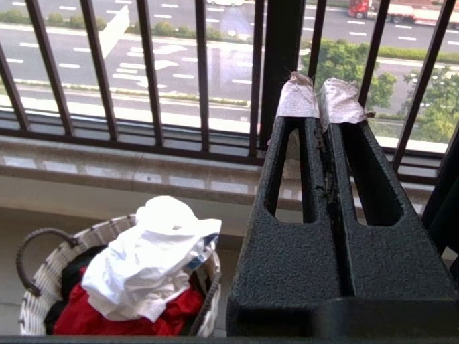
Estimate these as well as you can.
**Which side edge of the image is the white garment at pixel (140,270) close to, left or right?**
left

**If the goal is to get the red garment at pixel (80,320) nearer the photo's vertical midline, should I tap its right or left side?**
left

